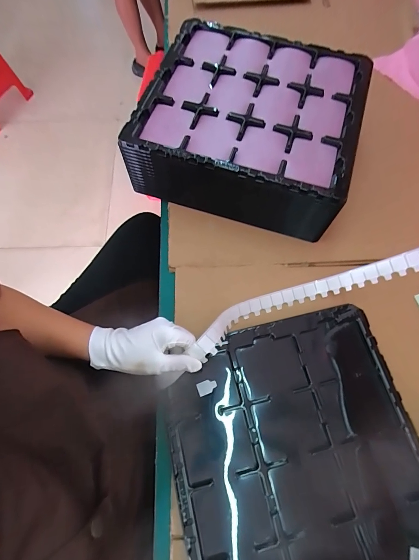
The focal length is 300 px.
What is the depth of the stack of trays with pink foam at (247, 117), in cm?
57.7
